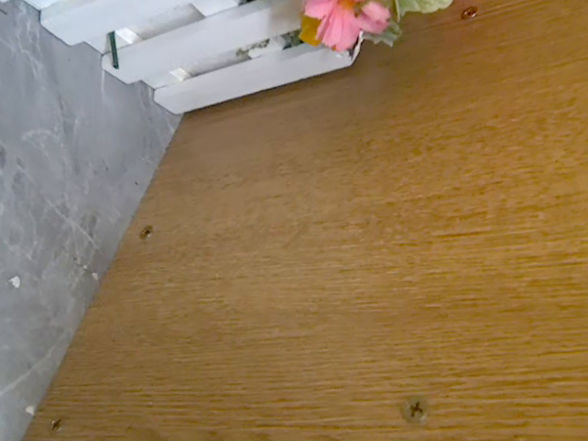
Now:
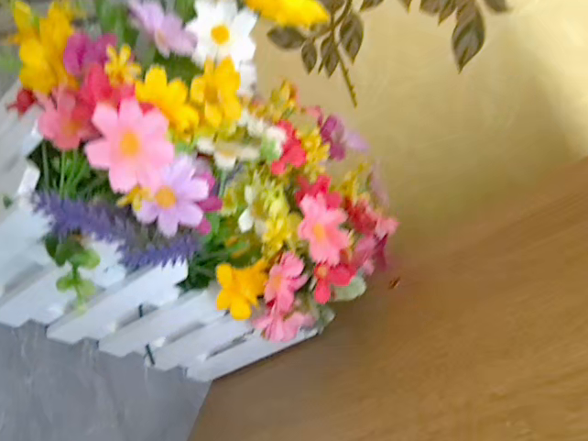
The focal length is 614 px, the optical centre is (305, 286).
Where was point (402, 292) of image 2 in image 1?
[481, 25]
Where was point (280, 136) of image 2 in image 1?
out of view
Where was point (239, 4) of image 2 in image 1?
out of view
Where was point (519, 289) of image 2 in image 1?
out of view
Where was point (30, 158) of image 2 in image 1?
out of view
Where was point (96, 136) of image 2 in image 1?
out of view
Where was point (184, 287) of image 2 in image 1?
out of view
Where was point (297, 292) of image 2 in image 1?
out of view
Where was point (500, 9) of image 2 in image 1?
out of view
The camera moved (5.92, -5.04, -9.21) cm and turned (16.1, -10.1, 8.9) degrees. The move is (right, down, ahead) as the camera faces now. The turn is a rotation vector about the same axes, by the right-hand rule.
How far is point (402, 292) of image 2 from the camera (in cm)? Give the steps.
Match in image 1: (481, 25)
Lens distortion: small, but non-square pixels can throw off triangulation
Depth by eye ≈ 37.4 cm
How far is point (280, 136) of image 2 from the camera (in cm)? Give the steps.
Match in image 1: out of view, so can't triangulate
Depth by eye ≈ 31.1 cm
